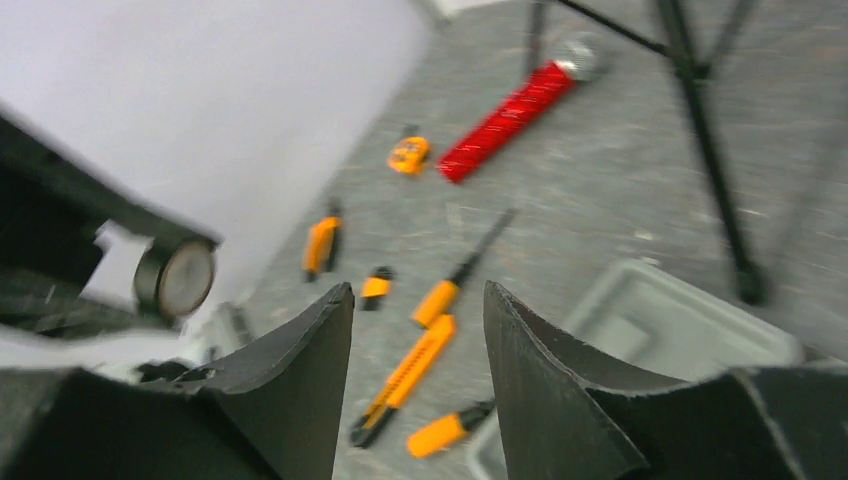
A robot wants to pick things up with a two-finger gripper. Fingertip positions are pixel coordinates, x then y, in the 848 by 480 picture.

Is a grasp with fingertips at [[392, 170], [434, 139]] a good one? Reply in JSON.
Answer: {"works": true}

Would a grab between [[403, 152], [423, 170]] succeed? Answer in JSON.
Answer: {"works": true}

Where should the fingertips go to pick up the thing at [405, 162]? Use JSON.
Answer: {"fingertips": [[396, 177], [432, 139]]}

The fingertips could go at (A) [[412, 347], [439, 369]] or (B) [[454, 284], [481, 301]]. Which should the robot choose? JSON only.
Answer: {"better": "A", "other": "finger_hits_object"}

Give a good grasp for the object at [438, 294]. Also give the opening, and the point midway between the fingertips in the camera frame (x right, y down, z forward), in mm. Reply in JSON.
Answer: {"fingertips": [[404, 348], [437, 382]], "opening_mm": 63, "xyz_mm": [-2, 124, 435]}

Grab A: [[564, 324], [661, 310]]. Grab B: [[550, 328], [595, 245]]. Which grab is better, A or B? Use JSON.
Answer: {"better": "A", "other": "misses"}

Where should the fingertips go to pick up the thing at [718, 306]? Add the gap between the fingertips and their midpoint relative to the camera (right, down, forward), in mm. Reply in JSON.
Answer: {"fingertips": [[646, 377], [694, 277]], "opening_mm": 81, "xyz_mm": [176, 60, 302]}

